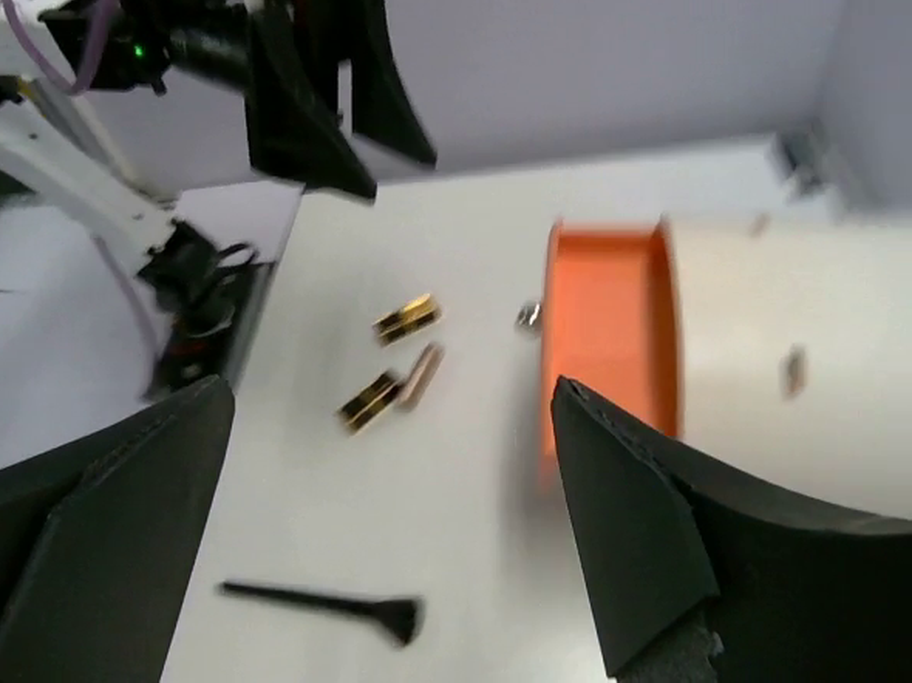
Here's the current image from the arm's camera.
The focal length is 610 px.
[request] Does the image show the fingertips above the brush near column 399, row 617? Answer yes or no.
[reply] yes
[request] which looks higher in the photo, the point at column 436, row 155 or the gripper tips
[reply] the point at column 436, row 155
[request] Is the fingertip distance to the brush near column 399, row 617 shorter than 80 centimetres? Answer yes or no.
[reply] yes
